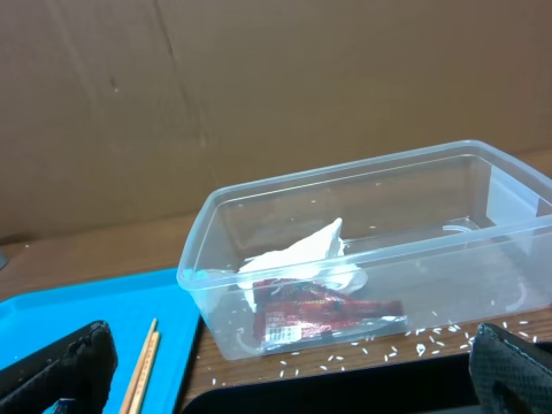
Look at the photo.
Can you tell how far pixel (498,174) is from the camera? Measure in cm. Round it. 37 cm
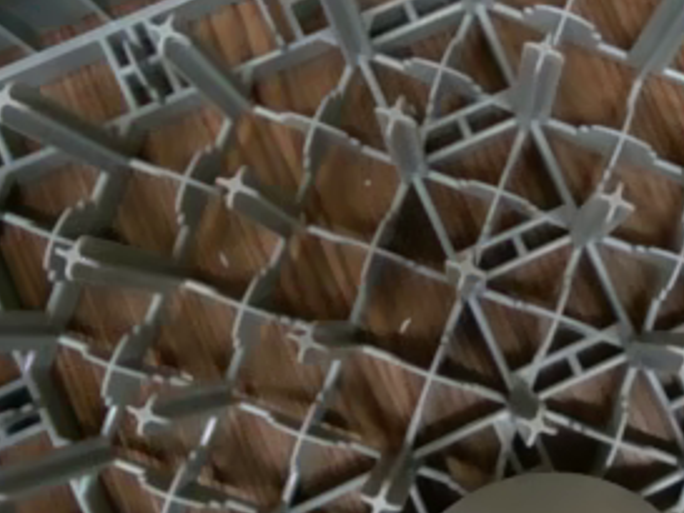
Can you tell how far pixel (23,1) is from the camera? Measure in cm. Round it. 33 cm
